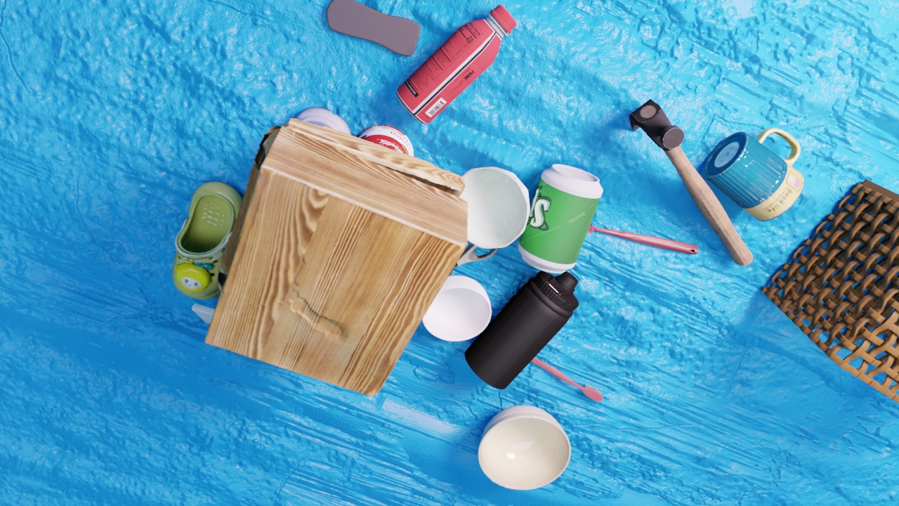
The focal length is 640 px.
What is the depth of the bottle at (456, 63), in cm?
84.4
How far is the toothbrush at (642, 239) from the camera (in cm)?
96.6
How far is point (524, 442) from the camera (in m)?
1.039
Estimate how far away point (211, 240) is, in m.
0.897
